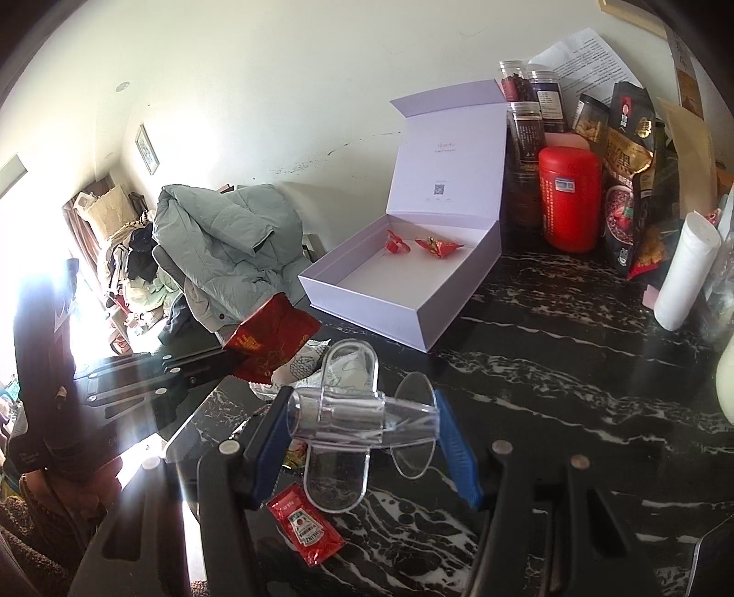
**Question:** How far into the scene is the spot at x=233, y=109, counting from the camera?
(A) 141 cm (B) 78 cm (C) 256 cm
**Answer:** B

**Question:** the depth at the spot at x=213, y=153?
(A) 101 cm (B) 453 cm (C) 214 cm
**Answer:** A

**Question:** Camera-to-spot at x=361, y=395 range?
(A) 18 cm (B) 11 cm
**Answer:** B

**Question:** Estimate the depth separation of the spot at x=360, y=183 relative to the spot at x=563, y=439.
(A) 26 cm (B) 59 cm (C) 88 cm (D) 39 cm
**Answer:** B

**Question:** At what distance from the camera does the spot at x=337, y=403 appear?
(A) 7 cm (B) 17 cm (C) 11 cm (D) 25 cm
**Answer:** C

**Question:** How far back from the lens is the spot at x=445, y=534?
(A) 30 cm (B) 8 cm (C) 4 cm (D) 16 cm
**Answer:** D

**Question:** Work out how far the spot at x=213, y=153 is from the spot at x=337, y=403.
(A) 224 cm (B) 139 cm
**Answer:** B

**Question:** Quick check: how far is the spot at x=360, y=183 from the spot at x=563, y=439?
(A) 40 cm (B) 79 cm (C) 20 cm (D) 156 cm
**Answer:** B

